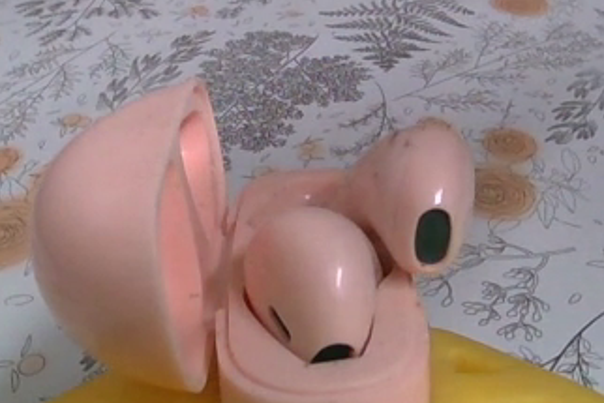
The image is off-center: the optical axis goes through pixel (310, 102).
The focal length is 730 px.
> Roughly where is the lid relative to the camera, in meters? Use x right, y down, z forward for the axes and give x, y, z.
[-0.015, 0.008, 0.062]
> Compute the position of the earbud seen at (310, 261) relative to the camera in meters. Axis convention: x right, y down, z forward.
[0.000, 0.014, 0.065]
